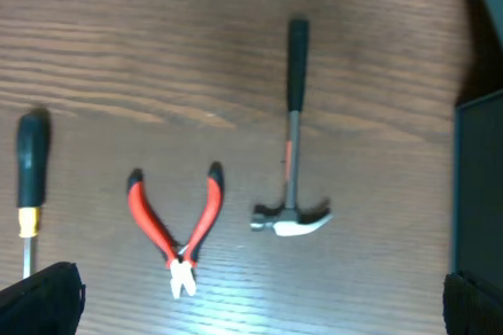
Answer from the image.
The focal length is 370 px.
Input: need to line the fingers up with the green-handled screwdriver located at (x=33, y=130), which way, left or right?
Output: Left.
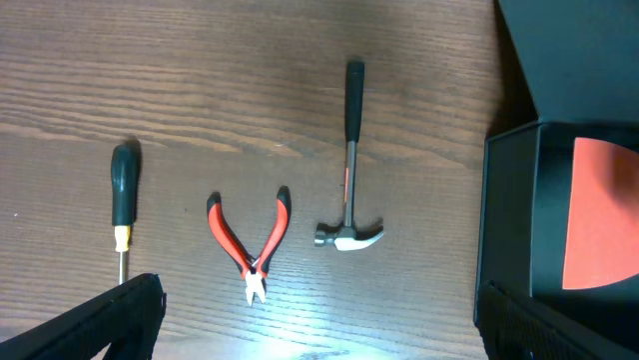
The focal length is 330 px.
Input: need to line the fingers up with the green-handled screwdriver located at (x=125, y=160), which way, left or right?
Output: Left.
